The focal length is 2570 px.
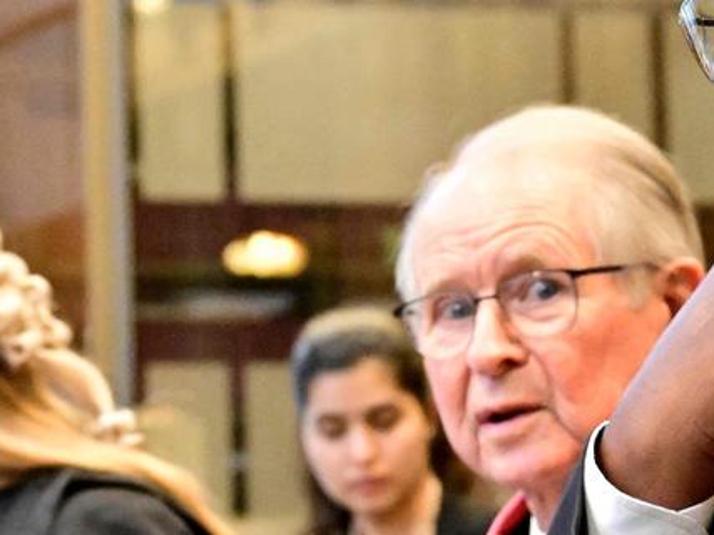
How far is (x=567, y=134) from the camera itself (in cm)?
262

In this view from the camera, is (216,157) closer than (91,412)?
No

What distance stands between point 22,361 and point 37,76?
4.11 metres

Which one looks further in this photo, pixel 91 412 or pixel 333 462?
pixel 333 462

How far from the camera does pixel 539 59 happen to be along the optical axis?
279 inches

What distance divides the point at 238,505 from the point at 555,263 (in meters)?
4.41

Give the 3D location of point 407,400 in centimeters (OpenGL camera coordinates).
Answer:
(10, -25, -487)

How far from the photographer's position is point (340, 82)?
22.9ft

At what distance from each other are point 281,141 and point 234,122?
0.16 metres

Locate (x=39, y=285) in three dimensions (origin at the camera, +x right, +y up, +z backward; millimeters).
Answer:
(-400, -22, -3247)

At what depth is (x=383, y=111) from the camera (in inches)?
277

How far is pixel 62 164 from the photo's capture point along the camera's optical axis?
276 inches

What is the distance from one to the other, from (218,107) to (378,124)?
47 cm

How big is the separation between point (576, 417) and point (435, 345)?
188 millimetres

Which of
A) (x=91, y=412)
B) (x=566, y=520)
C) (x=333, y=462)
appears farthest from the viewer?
(x=333, y=462)

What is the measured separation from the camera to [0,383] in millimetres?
3216

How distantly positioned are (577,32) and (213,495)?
1618 mm

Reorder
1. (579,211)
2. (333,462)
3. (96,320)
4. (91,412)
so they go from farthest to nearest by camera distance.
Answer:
1. (96,320)
2. (333,462)
3. (91,412)
4. (579,211)

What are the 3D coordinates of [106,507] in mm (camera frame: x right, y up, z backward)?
(-292, -280, -3003)

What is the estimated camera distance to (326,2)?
22.9 ft

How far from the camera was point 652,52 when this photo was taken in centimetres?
707

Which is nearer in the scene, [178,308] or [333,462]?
[333,462]

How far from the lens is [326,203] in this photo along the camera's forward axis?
697cm
